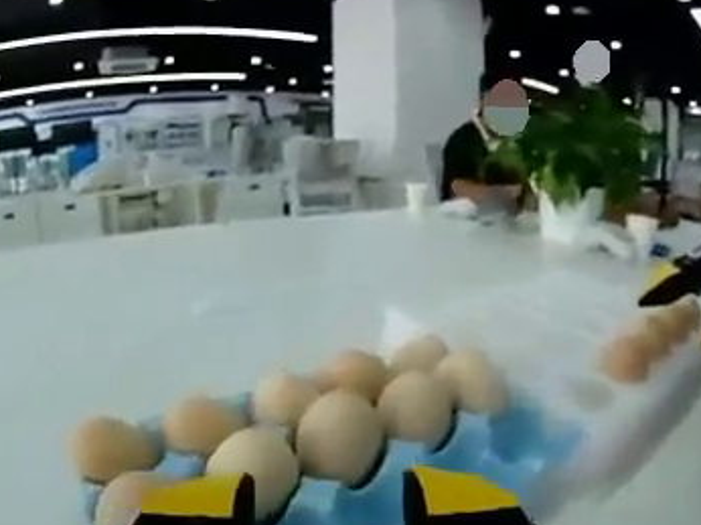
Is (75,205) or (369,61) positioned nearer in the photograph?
(75,205)

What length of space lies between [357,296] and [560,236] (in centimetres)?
57.4

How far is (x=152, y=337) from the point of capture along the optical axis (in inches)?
15.33

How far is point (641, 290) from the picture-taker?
1.760 feet

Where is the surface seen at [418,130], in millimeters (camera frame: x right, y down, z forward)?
(569, -1083, 3407)

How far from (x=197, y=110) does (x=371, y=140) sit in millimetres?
3683

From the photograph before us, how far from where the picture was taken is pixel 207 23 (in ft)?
14.964

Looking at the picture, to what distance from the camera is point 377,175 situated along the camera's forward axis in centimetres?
356.3

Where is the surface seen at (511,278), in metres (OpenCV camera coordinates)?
(0.235, 0.023, 0.595)

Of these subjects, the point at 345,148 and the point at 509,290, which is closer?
the point at 509,290

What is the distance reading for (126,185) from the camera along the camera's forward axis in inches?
104.43

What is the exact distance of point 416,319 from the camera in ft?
1.200

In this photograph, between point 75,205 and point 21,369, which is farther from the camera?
point 75,205

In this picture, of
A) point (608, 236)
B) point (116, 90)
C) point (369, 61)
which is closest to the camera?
point (608, 236)

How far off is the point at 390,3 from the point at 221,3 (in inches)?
84.15

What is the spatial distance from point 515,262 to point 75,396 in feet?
2.141

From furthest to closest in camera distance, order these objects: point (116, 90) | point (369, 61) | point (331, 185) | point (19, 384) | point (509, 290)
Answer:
point (116, 90)
point (369, 61)
point (331, 185)
point (509, 290)
point (19, 384)

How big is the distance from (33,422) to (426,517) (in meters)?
0.297

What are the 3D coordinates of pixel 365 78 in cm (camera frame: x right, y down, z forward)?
(15.4, -163.3, 357.1)

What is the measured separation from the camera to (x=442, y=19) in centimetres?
335.3

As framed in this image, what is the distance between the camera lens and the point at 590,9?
11.579 feet

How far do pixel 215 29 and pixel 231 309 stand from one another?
17.312ft

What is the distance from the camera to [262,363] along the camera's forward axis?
1.154 feet
